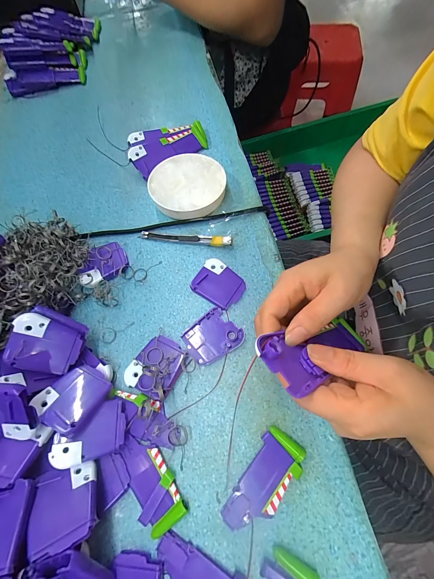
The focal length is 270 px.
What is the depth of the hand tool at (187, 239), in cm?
35.4
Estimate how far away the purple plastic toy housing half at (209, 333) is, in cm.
30.5
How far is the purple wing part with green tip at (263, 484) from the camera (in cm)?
24.6
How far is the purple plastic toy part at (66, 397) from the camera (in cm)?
25.7
